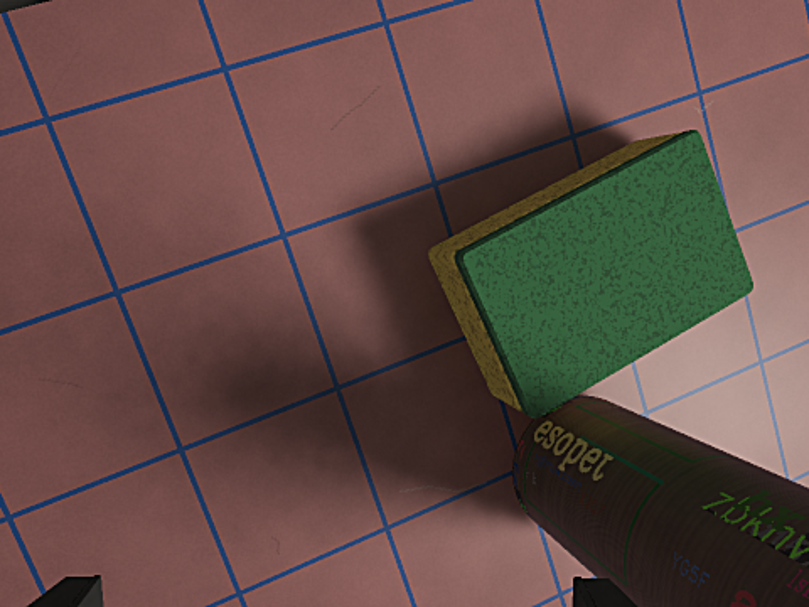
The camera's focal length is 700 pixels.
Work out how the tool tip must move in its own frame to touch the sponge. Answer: 7.4 centimeters to the right, then 4.4 centimeters up, then 10.6 centimeters forward
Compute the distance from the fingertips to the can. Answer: 9.5 centimeters
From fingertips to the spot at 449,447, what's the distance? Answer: 13.0 centimeters
